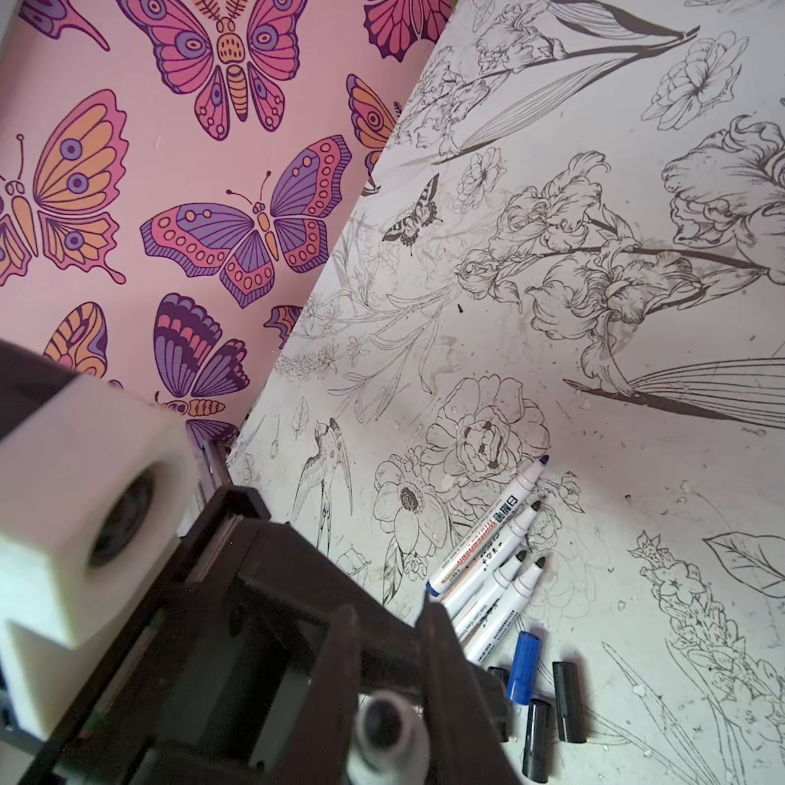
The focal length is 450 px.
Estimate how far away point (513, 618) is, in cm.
28.0
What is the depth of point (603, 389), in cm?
28.9
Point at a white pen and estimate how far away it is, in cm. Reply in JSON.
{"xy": [481, 534], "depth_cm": 30.7}
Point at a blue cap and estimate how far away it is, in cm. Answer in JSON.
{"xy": [529, 645], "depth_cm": 26.7}
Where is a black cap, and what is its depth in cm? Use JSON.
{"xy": [539, 709], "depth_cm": 25.4}
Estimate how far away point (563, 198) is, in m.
0.356
